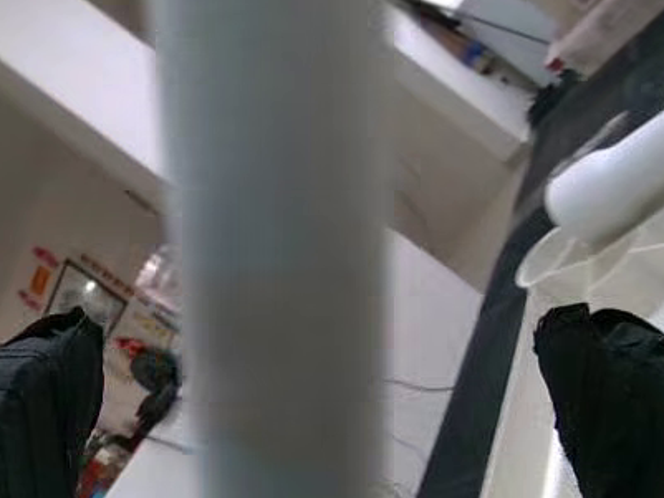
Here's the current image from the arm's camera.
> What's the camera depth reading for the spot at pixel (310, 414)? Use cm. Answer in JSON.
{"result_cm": 8.6}
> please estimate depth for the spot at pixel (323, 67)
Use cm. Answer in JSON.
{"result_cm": 7.9}
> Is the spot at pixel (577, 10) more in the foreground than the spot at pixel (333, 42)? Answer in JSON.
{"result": false}
